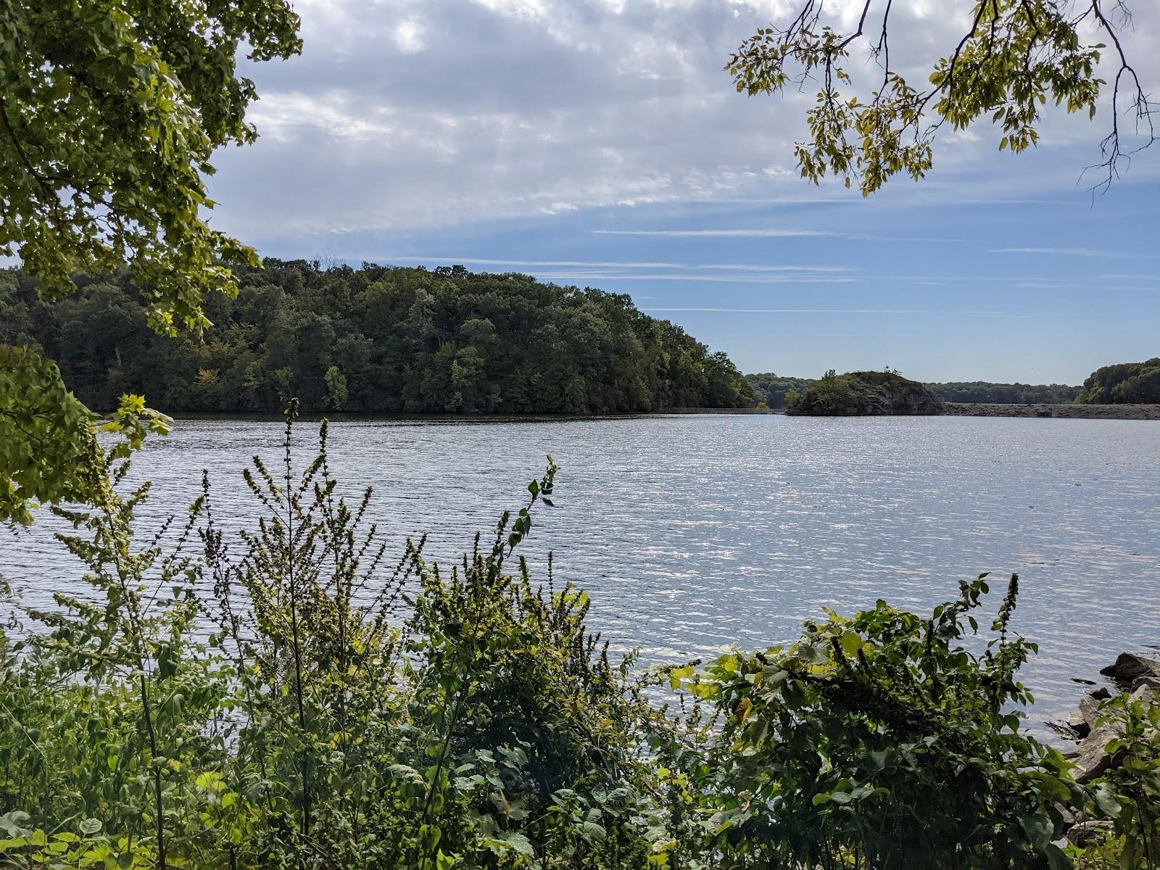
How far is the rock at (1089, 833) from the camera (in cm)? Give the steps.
Edges: (1066, 838), (1113, 825)
Physical span ≈ 28.2 cm
Span in pixels = √((1113 − 1066)² + (838 − 825)²) = 49 px
Focal length ≈ 810 px
Distance = focal length × physical span / span in pixels = 810 × 28.2 / 49 = 466.2 cm
